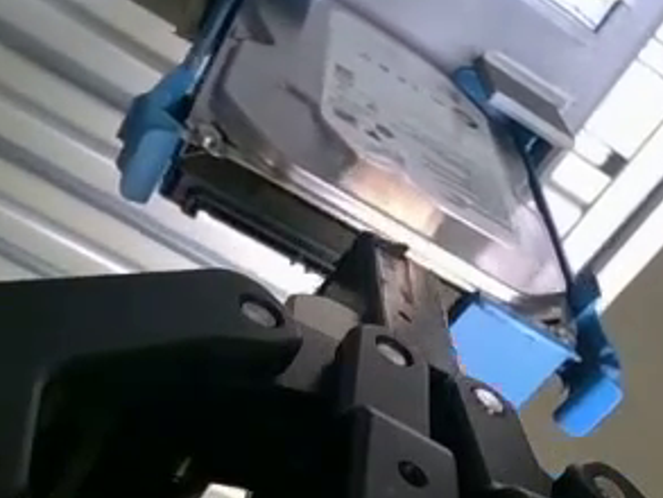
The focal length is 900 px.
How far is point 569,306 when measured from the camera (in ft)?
0.67

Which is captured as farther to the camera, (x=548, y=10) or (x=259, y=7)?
(x=548, y=10)

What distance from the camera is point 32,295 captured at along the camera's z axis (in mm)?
93

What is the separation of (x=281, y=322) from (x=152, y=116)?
0.07 metres

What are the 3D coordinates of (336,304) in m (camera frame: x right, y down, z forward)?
(0.001, 0.009, 0.140)

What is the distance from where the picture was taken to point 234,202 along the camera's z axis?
0.18 meters

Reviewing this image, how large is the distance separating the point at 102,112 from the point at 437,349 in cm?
23.1

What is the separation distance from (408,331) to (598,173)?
228 millimetres

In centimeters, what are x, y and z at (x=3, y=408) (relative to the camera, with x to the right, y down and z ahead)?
(-2.8, 1.4, 7.7)

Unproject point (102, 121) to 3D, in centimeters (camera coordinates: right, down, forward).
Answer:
(-8.3, -4.6, 33.5)

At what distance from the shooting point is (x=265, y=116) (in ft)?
0.63

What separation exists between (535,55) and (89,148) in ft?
0.54

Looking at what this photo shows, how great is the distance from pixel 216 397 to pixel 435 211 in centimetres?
10.6

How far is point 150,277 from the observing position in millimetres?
107

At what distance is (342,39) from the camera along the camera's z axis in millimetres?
264

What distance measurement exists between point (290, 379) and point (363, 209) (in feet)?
0.26

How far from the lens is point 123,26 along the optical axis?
12.57 inches

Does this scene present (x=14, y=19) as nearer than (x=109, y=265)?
Yes

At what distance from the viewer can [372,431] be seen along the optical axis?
0.316 feet

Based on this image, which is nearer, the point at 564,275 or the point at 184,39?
the point at 564,275

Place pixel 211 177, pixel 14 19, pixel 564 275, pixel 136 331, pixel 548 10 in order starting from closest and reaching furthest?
1. pixel 136 331
2. pixel 211 177
3. pixel 564 275
4. pixel 548 10
5. pixel 14 19

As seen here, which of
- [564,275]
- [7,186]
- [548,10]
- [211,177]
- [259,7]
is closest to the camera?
[211,177]

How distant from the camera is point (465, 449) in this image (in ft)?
0.37
